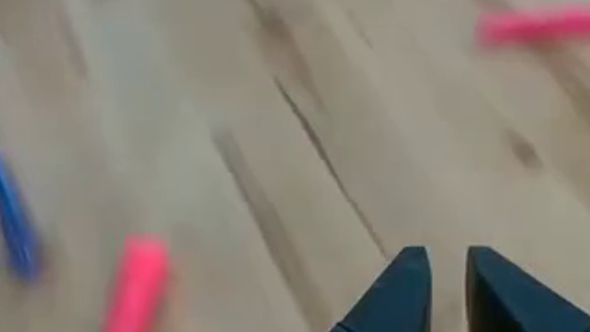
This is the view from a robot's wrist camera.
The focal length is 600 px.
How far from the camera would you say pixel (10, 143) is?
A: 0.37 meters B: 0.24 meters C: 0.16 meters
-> A
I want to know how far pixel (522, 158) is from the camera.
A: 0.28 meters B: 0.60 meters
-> A
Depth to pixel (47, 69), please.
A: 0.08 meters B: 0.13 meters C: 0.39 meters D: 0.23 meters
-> C
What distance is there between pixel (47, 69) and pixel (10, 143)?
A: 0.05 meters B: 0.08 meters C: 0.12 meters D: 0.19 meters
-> A
